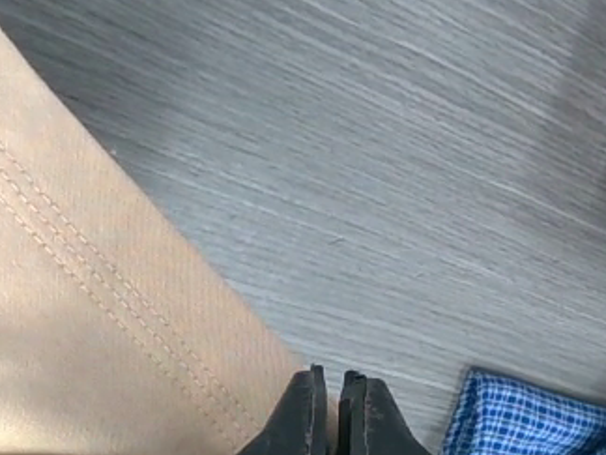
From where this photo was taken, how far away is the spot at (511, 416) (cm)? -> ~31.3 cm
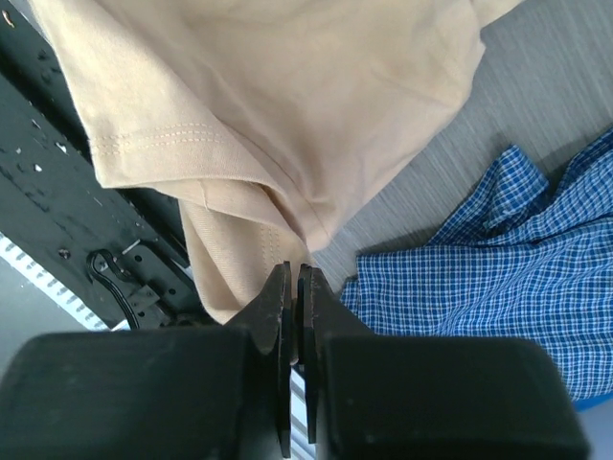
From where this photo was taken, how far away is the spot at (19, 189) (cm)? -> ~29.6 cm
